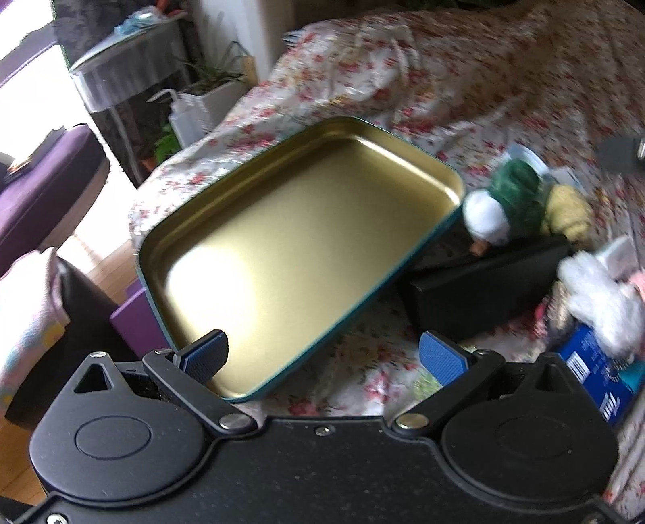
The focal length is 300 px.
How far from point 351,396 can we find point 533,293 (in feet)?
0.573

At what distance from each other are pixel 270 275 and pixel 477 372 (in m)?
0.208

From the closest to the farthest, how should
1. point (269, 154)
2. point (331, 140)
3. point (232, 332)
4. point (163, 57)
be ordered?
point (232, 332) → point (269, 154) → point (331, 140) → point (163, 57)

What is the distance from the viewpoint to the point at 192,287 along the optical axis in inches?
10.37

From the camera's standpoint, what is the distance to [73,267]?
0.439 metres

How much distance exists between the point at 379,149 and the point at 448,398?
1.009 ft

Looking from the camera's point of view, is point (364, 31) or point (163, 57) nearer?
point (364, 31)

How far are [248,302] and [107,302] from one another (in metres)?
0.448

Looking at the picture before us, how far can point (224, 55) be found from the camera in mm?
533

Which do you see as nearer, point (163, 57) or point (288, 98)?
point (288, 98)

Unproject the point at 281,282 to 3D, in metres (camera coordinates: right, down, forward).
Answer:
(-0.038, 0.017, 0.257)

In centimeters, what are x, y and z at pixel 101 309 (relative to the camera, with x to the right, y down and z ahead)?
(-42.4, 8.8, 45.0)

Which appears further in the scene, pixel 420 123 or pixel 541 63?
pixel 541 63

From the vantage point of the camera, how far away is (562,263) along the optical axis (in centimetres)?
20.2

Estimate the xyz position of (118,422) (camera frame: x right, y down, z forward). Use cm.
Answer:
(-4.8, 3.7, 5.0)

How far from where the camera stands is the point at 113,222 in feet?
2.917

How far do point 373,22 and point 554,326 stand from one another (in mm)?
480

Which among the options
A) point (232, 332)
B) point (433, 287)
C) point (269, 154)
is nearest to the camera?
point (433, 287)

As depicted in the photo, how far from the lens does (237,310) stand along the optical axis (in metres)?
0.247

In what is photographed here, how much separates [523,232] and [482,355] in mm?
178

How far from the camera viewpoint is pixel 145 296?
46.8 cm

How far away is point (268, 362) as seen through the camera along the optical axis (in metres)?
0.221

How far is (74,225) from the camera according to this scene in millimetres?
547
